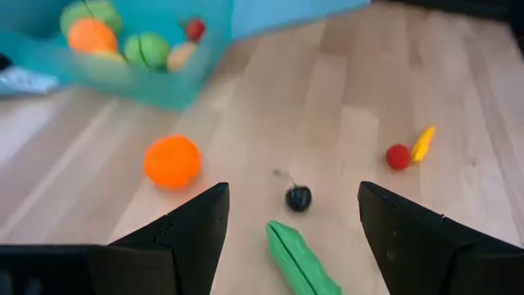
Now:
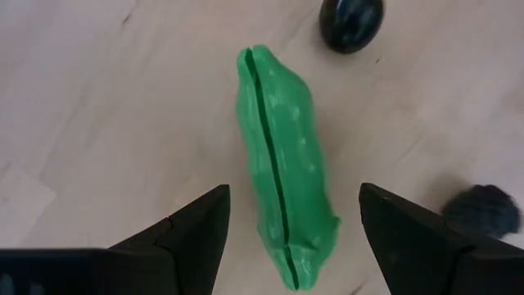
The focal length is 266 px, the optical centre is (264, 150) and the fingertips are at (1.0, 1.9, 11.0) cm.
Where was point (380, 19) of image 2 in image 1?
[310, 196]
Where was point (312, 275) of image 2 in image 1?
out of view
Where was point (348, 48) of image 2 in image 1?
[303, 209]
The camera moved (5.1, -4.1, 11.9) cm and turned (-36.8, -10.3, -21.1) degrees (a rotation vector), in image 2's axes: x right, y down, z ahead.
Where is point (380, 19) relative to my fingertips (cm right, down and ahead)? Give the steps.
Same point in image 1: (310, 196)
Lens distortion: small, but there's too little parallax to triangulate reliably
Depth by eye ≈ 9.8 cm
Right of the camera = (x − centre x) × depth / focal length = (380 − 264) × 9.8 / 266 = 4.3 cm
Down from the camera = (y − centre y) × depth / focal length = (19 − 150) × 9.8 / 266 = -4.8 cm
From the fingertips = (right, down, depth) − fingertips = (4.3, -4.8, 9.8) − (1.0, 1.9, 11.0) = (3.3, -6.7, -1.2) cm
Would the fingertips close on that exact spot? no
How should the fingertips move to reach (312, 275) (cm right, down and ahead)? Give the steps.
Same point in image 1: out of view, so can't triangulate
Depth by eye ≈ 10.0 cm
Right of the camera = (x − centre x) × depth / focal length = (312 − 264) × 10.0 / 266 = 1.8 cm
Down from the camera = (y − centre y) × depth / focal length = (275 − 150) × 10.0 / 266 = 4.7 cm
From the fingertips = (right, down, depth) − fingertips = (1.8, 4.7, 10.0) − (1.0, 1.9, 11.0) = (0.8, 2.8, -1.0) cm
Would the fingertips close on that exact spot? no
